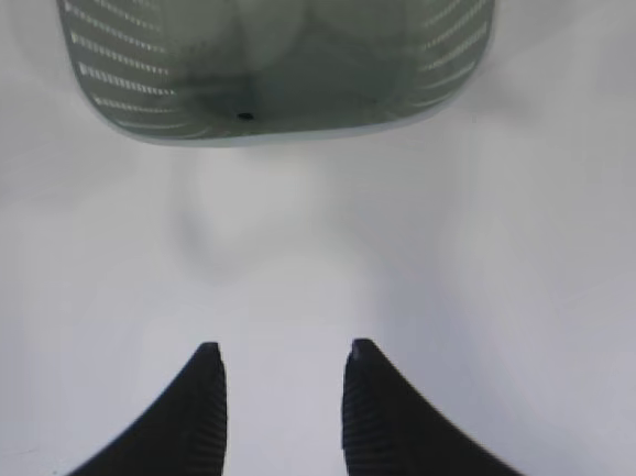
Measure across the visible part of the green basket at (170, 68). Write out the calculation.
Physical size: about 13.9 cm
Edge pixels: (75, 69), (474, 69)
Size in pixels = 474 - 75 = 399 px
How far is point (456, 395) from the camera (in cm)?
27.8
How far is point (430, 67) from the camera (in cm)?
24.4
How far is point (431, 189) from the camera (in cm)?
27.1
